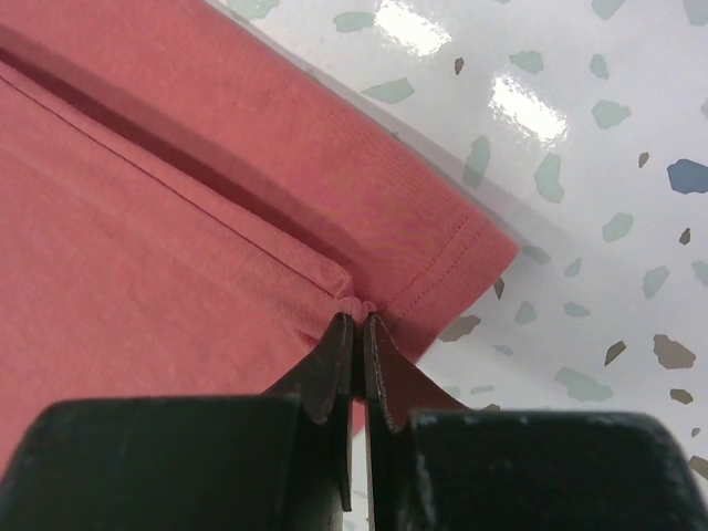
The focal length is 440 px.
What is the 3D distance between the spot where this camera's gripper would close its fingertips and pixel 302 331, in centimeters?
4.1

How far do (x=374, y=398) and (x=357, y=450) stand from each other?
0.16 m

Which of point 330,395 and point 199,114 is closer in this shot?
point 330,395

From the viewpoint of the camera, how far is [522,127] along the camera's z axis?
15.5cm

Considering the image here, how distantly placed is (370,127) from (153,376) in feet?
0.53

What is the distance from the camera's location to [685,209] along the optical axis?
156 mm

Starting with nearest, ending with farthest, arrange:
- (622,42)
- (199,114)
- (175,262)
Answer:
(622,42), (199,114), (175,262)

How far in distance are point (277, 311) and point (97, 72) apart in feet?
0.39

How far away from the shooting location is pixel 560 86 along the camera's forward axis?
0.484 ft

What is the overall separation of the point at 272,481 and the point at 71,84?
0.20 metres

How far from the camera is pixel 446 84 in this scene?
6.04 inches

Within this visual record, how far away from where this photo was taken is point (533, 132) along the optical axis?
0.15 metres

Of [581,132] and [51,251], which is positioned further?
[51,251]

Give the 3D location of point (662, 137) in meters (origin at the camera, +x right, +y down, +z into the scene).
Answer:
(0.103, -0.046, 0.148)

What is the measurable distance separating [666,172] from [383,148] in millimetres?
101

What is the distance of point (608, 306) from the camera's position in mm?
175

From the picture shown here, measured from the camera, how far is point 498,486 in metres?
0.03

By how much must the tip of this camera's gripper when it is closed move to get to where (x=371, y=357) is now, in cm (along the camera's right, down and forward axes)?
(0.3, 0.2, -4.7)

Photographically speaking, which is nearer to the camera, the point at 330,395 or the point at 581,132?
the point at 330,395

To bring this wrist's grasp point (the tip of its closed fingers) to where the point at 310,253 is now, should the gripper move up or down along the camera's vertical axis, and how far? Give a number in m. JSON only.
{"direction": "up", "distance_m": 0.025}

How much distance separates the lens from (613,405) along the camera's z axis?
19.1 cm

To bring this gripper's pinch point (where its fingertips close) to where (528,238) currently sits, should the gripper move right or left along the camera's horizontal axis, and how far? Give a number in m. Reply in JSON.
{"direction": "right", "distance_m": 0.066}

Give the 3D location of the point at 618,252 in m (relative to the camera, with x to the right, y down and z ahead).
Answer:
(0.098, -0.008, 0.166)

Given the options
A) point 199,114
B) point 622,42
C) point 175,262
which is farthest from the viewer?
point 175,262

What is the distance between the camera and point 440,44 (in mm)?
149

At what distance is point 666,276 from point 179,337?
0.21 meters

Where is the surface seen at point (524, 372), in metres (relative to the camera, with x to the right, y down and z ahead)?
(0.072, 0.044, 0.193)
